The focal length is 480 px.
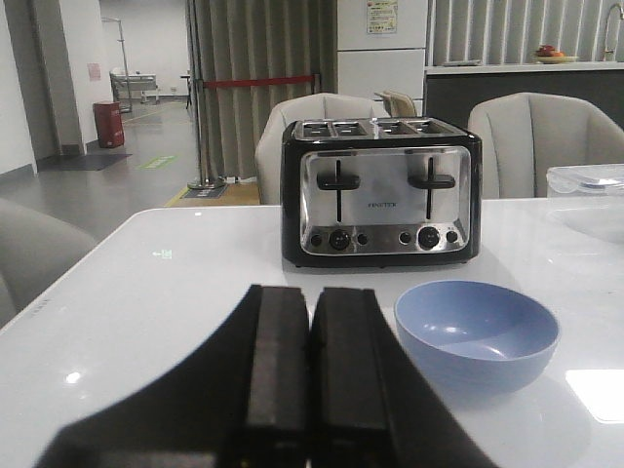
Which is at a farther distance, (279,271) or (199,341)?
(279,271)

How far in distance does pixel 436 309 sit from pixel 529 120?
1.087 meters

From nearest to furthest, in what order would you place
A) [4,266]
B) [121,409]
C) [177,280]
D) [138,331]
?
[121,409], [138,331], [177,280], [4,266]

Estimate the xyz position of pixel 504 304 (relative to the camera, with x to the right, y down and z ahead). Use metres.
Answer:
(0.178, 0.086, 0.447)

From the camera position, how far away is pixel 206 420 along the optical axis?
0.067 meters

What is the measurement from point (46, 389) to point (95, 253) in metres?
0.315

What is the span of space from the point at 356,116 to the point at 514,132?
0.443m

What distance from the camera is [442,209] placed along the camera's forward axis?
0.597m

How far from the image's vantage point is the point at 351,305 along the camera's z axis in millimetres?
105

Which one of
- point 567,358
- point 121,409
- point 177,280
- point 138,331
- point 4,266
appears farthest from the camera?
point 4,266

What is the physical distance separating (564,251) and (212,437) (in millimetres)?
700

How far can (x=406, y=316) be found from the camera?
1.430ft

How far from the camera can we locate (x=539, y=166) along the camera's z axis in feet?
4.506

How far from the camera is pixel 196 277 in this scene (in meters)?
0.615

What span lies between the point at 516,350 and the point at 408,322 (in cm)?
9.6

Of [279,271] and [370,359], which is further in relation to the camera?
[279,271]

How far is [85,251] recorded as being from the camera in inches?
28.47

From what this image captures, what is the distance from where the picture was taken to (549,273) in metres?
0.599

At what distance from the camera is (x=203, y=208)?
898mm

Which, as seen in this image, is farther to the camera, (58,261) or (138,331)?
(58,261)

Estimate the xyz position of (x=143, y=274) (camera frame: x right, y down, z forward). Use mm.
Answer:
(-221, 81, 629)

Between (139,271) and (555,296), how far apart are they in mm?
511

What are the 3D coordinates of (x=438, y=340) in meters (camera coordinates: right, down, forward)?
(0.117, 0.120, 0.448)
